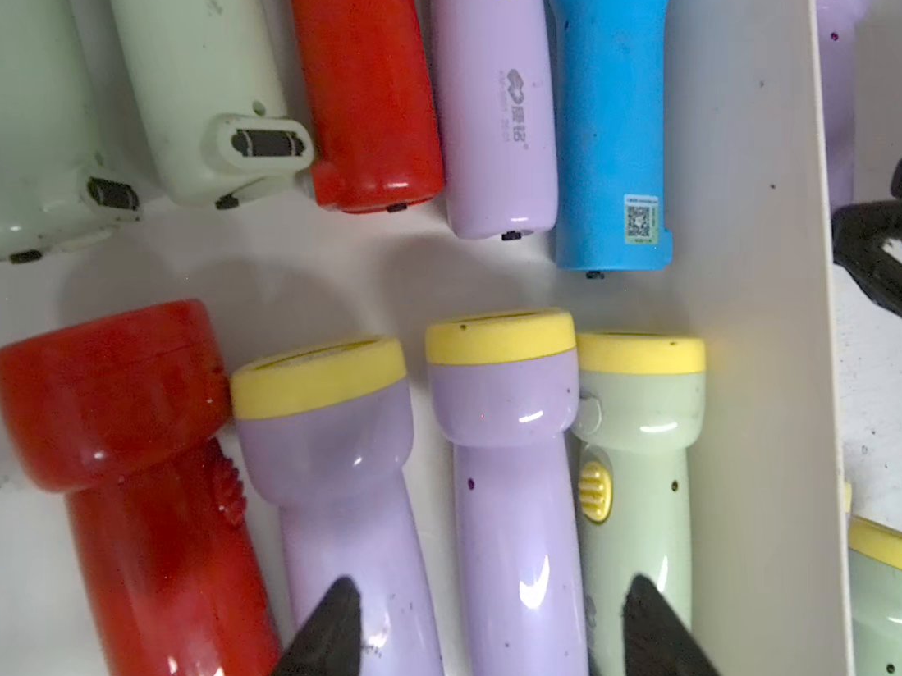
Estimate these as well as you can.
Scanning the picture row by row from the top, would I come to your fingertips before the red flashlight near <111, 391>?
No.
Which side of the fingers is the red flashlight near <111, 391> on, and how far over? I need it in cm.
Estimate: 8.2 centimeters to the left.
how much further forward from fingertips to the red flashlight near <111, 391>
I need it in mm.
36 millimeters or so.
